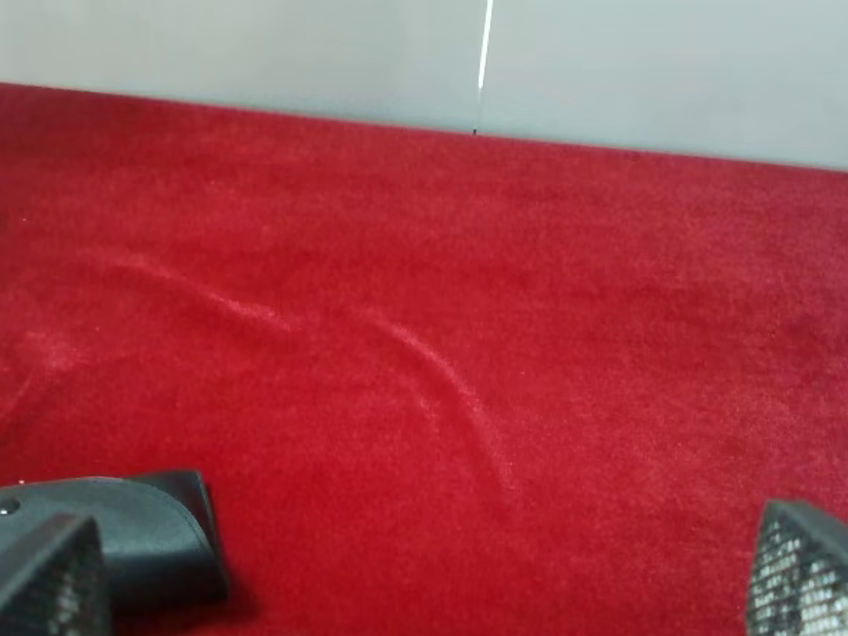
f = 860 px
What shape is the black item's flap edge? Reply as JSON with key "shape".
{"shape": "curved"}
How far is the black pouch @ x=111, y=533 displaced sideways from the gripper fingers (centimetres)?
left by 12.3 centimeters
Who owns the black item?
Can't tell from the photo.
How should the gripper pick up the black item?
Grip it gently by its sides.
